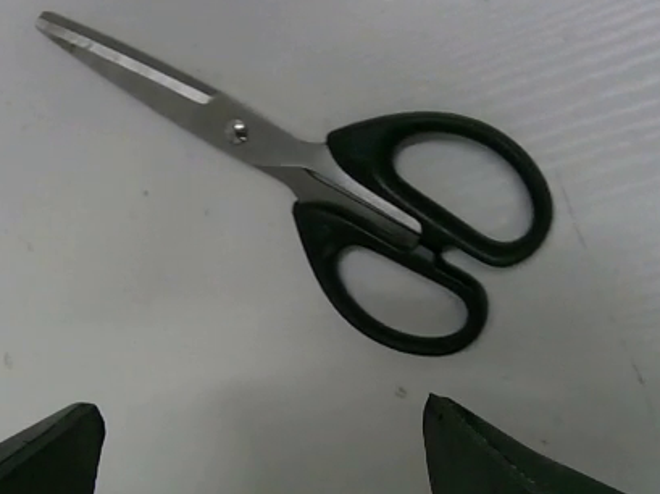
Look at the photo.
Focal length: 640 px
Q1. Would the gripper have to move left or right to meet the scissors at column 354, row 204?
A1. right

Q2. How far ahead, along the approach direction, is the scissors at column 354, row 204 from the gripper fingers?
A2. 56 mm

